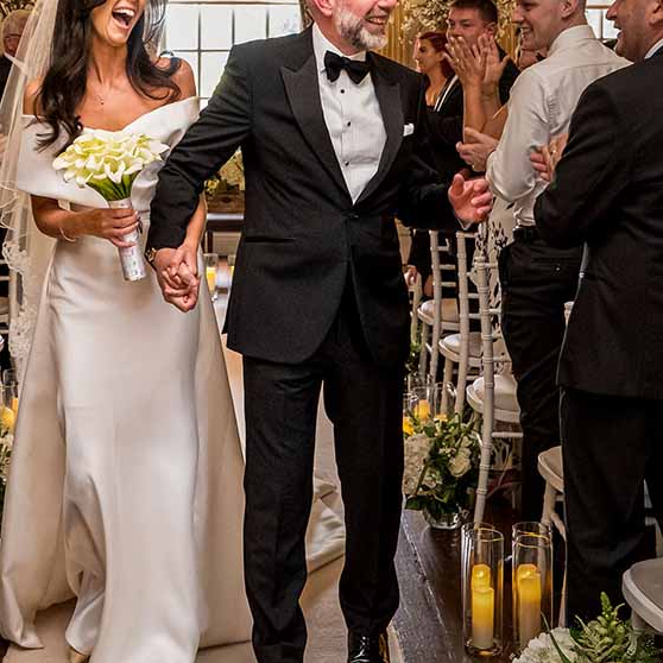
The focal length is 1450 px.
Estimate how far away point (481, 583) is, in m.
4.31
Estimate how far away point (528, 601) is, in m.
4.23
